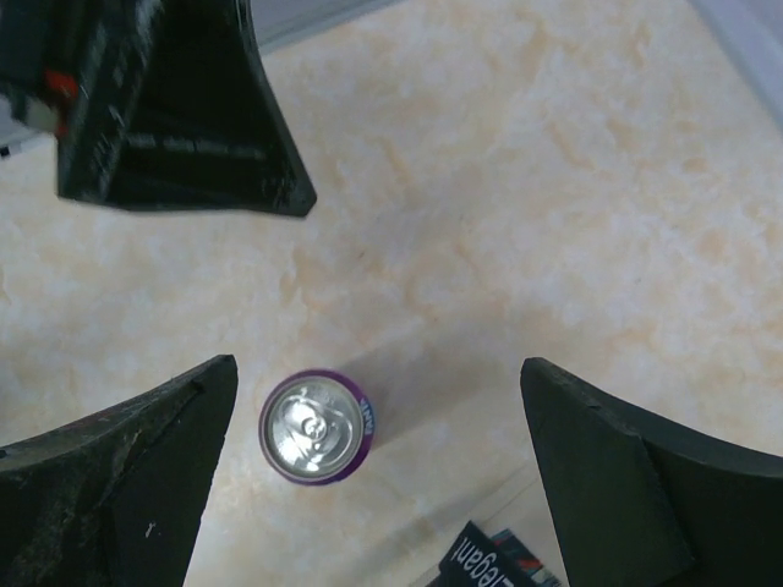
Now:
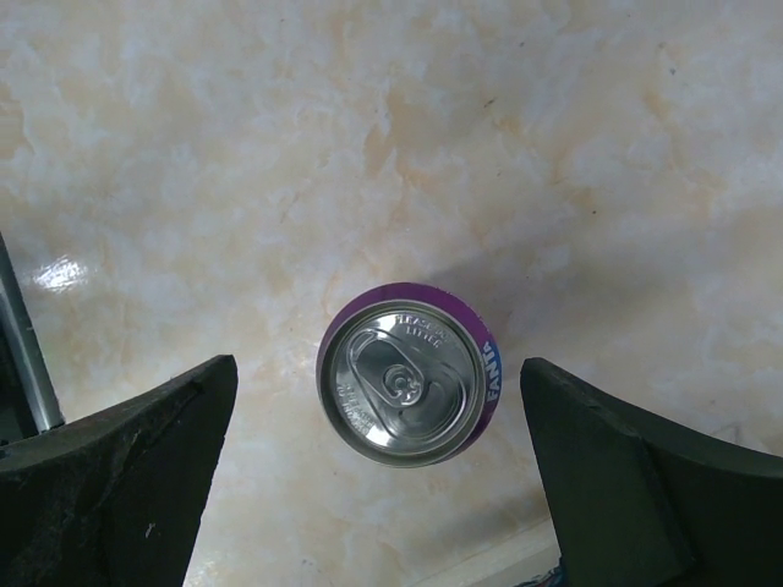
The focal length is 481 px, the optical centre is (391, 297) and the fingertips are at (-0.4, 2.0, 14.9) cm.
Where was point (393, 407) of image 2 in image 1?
[308, 443]
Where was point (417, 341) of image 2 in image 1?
[321, 400]
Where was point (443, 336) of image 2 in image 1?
[336, 396]
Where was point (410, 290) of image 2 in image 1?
[316, 372]
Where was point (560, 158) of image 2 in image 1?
[410, 287]
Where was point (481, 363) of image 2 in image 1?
[359, 411]
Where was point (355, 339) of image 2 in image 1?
[283, 404]
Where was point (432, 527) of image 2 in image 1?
[348, 567]
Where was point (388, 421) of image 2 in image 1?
[306, 452]
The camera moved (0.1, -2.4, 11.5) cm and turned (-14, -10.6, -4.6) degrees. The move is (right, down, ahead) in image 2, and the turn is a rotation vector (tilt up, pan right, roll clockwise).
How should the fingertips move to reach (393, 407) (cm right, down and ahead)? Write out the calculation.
Same point in image 1: (308, 443)
Lens distortion: small
With the camera's turn undone = (308, 443) rotated by (14, 10.6, 4.6) degrees = (393, 317)
Disparity in y = 317 − 407 = -90 px
Pixels from centre = 317 − 297 = 20 px
Depth = (focal length × move down − pixels from centre × move ahead) / disparity = (481 × (-2.4) − 20 × 11.5) / (-90) = (-1154.4 − 230) / (-90) = -1384.4 / (-90) = 15.4 cm
Right of the camera = (x − centre x) × depth / focal length = (393 − 391) × 15.4 / 481 = 0.1 cm
Down from the camera = (y − centre y) × depth / focal length = (407 − 297) × 15.4 / 481 = 3.5 cm
Offset = (right, down, depth) − fingertips = (0.1, 3.5, 15.4) − (-0.4, 2.0, 14.9) = (0.5, 1.5, 0.5) cm
Would closing now pinch that exact spot? maybe
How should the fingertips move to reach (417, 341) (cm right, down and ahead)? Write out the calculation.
Same point in image 1: (321, 400)
Lens distortion: small
With the camera's turn undone = (321, 400) rotated by (14, 10.6, 4.6) degrees = (408, 278)
Disparity in y = 278 − 341 = -63 px
Pixels from centre = 278 − 297 = -19 px
Depth = (focal length × move down − pixels from centre × move ahead) / disparity = (481 × (-2.4) − (-19) × 11.5) / (-63) = (-1154.4 − (-218.5)) / (-63) = -935.9 / (-63) = 14.9 cm
Right of the camera = (x − centre x) × depth / focal length = (417 − 391) × 14.9 / 481 = 0.8 cm
Down from the camera = (y − centre y) × depth / focal length = (341 − 297) × 14.9 / 481 = 1.4 cm
Offset = (right, down, depth) − fingertips = (0.8, 1.4, 14.9) − (-0.4, 2.0, 14.9) = (1.2, -0.6, 0.0) cm
Would closing now pinch that exact spot? yes
